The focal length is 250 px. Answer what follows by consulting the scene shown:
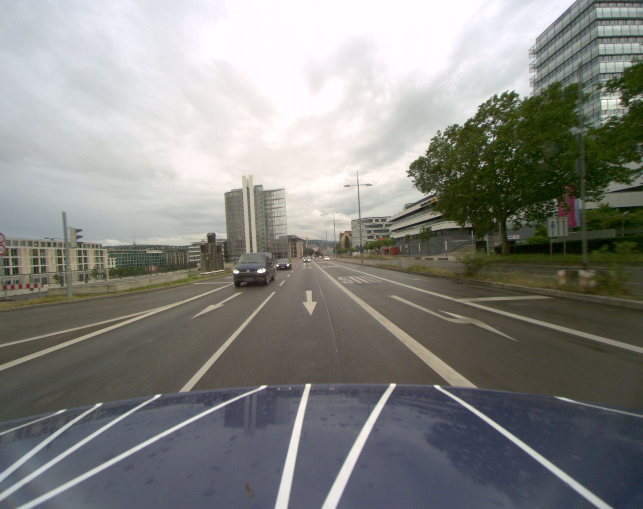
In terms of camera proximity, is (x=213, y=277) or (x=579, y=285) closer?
(x=579, y=285)

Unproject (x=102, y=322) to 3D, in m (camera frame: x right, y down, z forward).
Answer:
(-6.38, 1.98, 6.92)

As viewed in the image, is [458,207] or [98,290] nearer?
[98,290]

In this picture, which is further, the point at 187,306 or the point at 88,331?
the point at 187,306

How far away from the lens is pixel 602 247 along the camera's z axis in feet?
79.7

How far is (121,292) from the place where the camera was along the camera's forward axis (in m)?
12.5

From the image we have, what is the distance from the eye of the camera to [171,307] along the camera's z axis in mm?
8953

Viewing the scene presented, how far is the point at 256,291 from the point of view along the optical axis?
1261 cm

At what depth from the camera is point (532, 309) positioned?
26.4ft

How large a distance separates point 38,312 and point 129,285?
14.3 ft

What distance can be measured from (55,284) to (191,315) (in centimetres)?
1815

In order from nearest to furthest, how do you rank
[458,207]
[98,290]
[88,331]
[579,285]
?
[88,331], [579,285], [98,290], [458,207]

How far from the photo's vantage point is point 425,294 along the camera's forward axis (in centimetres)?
1163

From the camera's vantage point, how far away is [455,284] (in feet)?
43.8

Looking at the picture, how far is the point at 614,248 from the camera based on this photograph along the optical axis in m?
23.5

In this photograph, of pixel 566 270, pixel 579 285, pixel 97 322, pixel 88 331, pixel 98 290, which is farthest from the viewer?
pixel 566 270

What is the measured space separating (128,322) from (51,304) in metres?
7.01

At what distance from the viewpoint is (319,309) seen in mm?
9211

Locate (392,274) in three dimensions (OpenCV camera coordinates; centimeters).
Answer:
(634, 187, 2317)

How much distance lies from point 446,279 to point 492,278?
346 centimetres

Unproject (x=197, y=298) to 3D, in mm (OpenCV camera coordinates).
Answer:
(-5469, 1948, 10716)

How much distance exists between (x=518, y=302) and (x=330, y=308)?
6.67 m

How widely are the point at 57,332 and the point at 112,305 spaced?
410 centimetres
